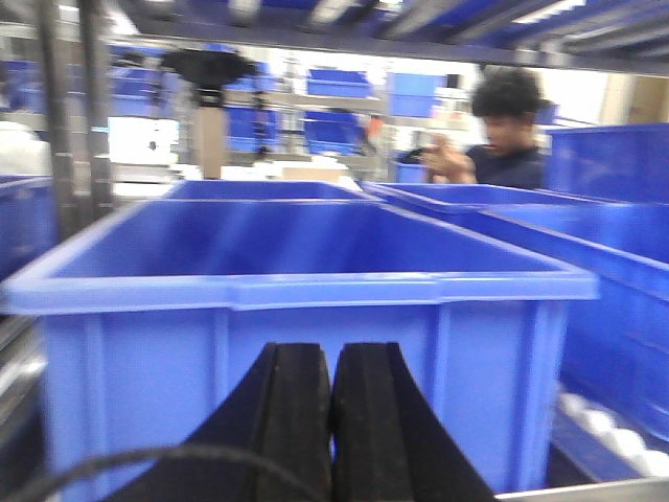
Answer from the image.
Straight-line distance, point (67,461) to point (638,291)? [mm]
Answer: 466 mm
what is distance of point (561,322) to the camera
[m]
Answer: 0.355 m
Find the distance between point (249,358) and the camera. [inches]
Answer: 12.2 in
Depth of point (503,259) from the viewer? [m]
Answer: 0.410 m
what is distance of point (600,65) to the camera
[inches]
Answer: 49.0 in
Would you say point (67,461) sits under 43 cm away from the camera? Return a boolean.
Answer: true
